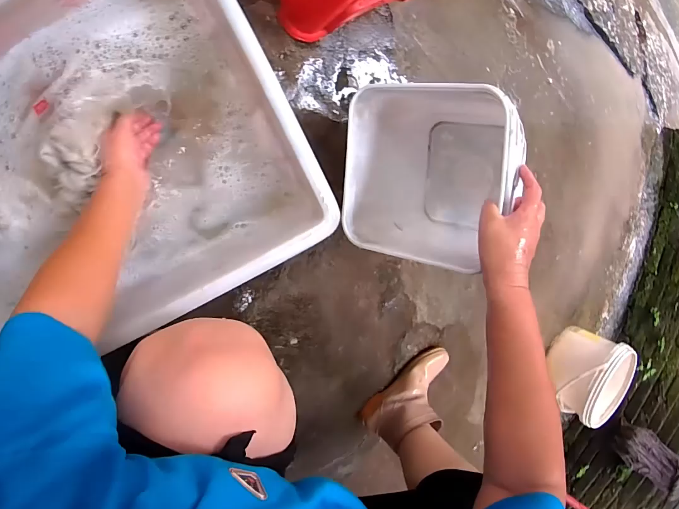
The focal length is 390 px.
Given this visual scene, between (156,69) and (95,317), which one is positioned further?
(156,69)

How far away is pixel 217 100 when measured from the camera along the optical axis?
1.526ft

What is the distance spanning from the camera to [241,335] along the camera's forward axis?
0.323m

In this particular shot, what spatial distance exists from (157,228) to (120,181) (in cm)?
10.4

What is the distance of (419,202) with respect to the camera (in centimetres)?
68.0

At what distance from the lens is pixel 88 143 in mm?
396

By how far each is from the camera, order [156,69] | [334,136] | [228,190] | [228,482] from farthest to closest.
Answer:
[334,136] > [228,190] > [156,69] > [228,482]

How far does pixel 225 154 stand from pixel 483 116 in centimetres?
44.0

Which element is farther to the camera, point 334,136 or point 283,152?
point 334,136

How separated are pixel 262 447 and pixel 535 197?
37.1cm

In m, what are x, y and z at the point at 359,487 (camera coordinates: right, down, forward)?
(0.088, 0.648, 0.949)

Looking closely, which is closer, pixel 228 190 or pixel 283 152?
pixel 283 152

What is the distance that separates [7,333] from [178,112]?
35.7 cm

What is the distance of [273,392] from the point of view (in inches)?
12.21

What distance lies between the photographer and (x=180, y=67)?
0.433 meters

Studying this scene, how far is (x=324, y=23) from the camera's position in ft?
1.681

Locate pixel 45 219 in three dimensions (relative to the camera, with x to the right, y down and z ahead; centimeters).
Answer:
(-39.7, -4.4, 41.7)

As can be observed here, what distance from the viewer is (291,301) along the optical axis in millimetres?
659

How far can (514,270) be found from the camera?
37.7 cm

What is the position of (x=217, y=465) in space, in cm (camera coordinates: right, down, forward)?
(-7.6, 14.7, 22.8)

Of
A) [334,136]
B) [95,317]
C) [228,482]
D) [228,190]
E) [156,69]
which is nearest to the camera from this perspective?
[228,482]

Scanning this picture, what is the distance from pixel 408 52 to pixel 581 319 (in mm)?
1018

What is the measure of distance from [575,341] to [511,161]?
36.78 inches
